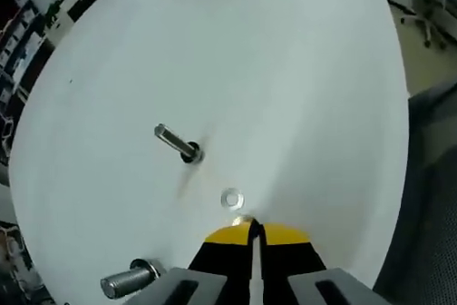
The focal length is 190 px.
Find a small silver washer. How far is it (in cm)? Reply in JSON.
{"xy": [232, 198], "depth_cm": 15.7}
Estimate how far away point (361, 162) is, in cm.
15.3
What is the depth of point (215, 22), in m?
0.240
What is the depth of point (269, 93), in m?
0.187
